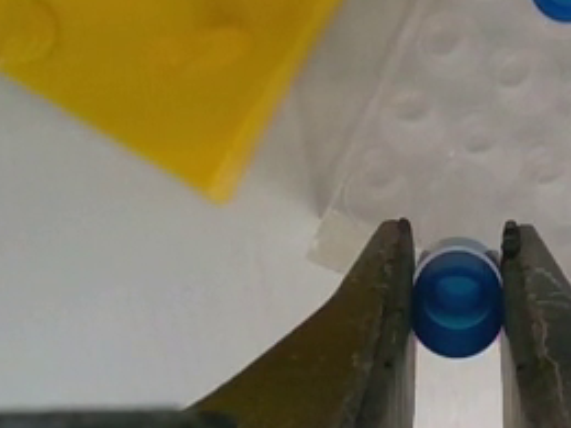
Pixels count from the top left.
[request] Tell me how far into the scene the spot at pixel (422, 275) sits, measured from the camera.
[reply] That's 12.6cm.
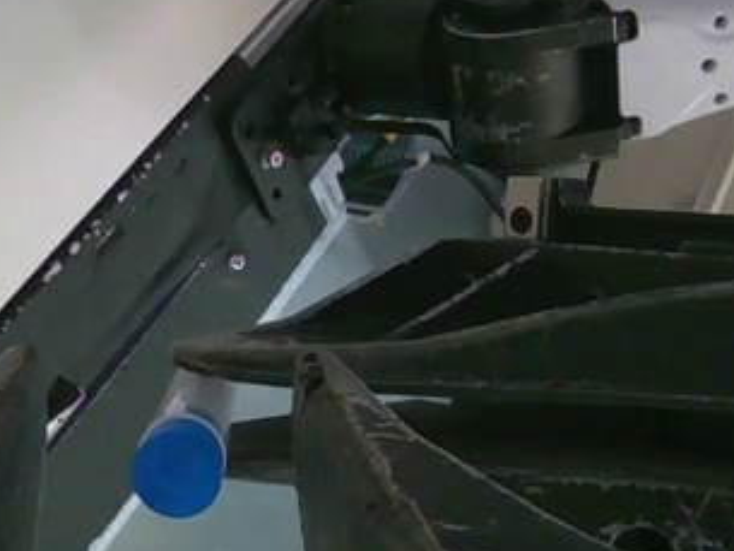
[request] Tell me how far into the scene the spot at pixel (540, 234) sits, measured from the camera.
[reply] That's 24.0cm.
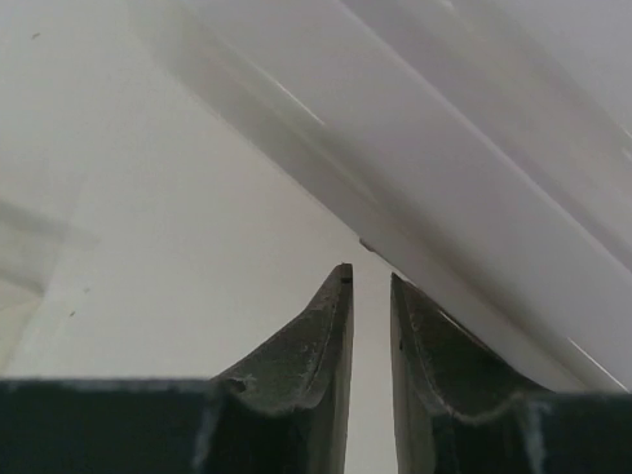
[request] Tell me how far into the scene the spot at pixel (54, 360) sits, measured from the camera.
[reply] That's 21.4cm.
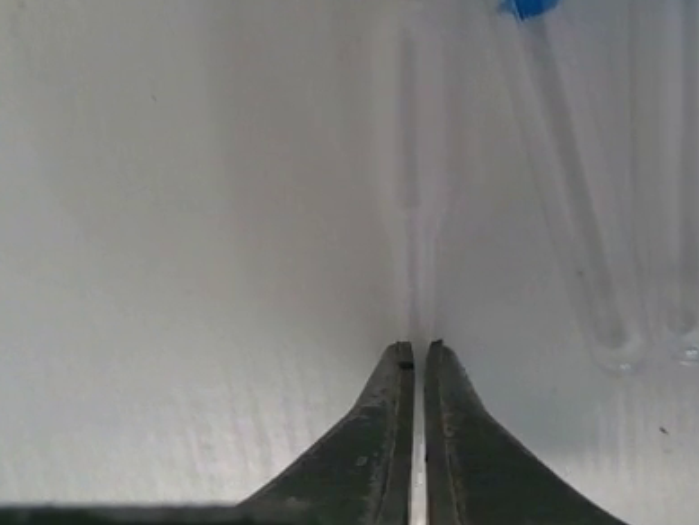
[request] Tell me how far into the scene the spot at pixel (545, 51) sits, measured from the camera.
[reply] That's 13.4cm.
